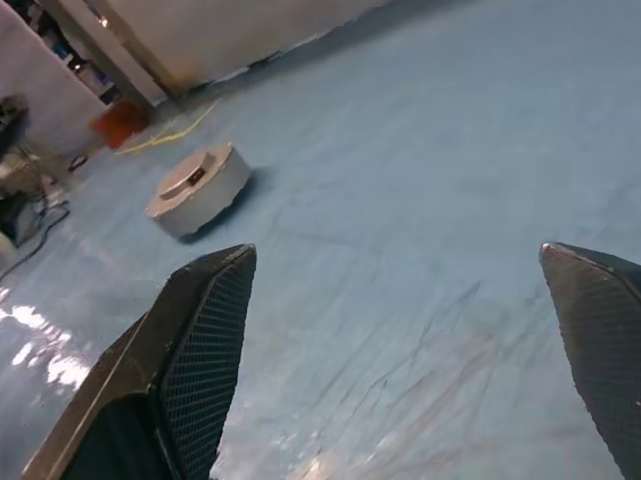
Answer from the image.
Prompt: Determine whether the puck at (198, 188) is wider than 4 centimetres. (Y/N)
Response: Y

